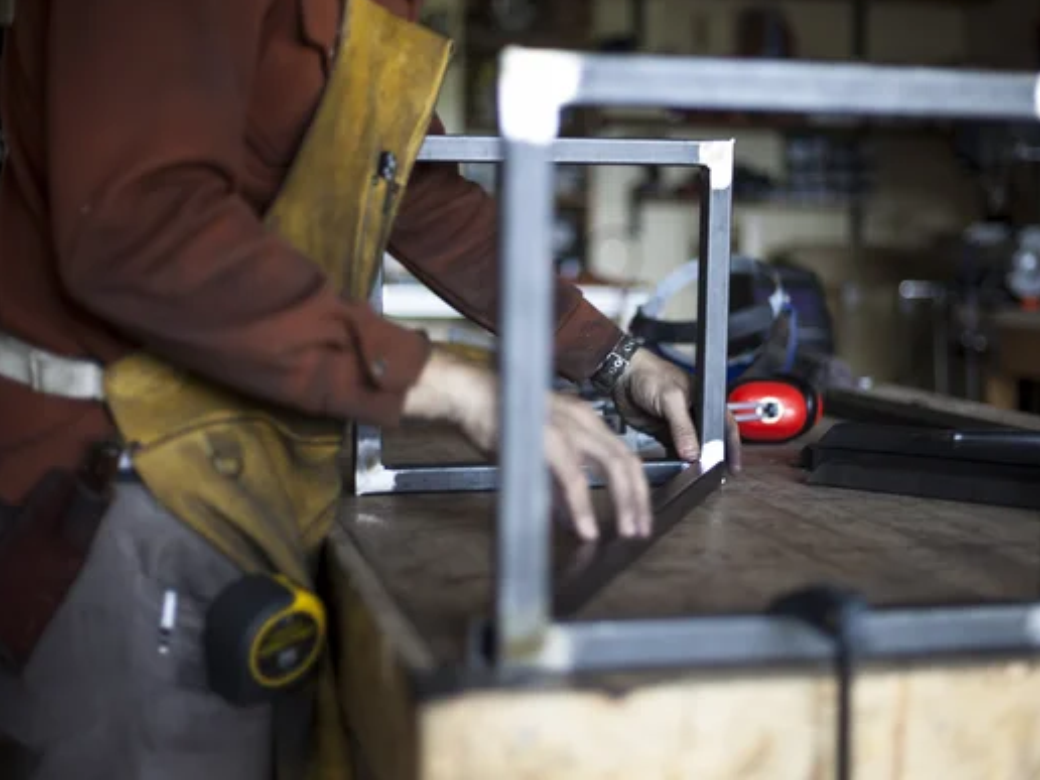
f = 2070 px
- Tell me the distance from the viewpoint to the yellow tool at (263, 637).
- 1.31 metres
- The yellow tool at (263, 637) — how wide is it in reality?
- 0.08 metres
